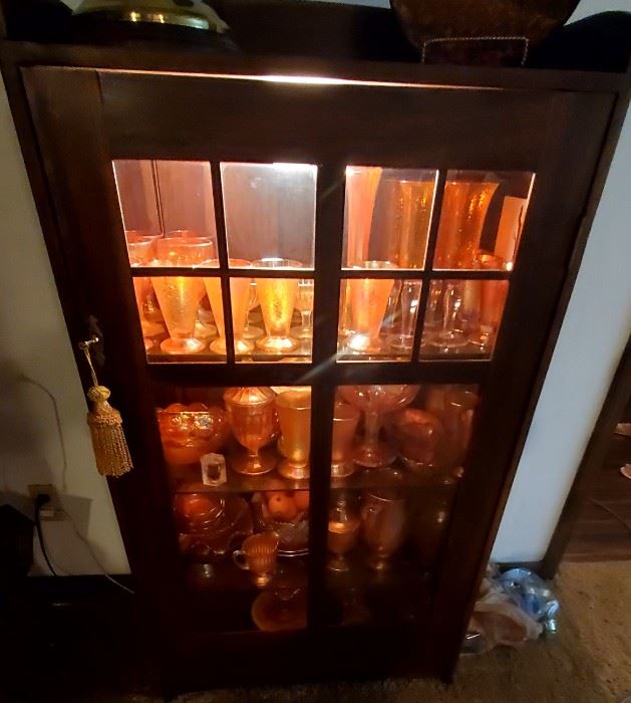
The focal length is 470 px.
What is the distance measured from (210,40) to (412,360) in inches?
21.2

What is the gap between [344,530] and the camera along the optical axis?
1.07 metres

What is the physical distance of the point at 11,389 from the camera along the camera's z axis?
43.1 inches

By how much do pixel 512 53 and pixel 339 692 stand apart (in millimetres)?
1365

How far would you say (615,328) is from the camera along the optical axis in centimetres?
114

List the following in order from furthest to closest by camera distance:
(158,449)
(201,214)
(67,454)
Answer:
1. (67,454)
2. (158,449)
3. (201,214)

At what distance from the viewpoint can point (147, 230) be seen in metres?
0.72

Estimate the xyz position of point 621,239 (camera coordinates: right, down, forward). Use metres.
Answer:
(0.65, -0.24, 1.01)

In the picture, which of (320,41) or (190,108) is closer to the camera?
(190,108)

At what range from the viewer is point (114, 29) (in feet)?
1.93

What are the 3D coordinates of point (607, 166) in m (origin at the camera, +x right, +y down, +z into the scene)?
(0.38, -0.24, 0.62)

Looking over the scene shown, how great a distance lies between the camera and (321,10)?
2.54ft

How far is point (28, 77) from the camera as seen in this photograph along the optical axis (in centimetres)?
54

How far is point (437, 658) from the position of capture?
3.81 ft

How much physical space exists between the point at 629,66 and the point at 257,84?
451 millimetres

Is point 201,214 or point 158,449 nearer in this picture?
point 201,214

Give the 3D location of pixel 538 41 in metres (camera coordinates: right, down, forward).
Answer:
(0.29, -0.41, 0.63)

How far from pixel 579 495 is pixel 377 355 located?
950mm

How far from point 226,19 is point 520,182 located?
534 mm

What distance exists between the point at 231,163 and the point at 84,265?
0.24 metres

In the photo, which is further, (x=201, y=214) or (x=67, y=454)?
(x=67, y=454)

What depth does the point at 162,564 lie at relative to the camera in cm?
94

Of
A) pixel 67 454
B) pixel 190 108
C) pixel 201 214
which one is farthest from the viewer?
pixel 67 454
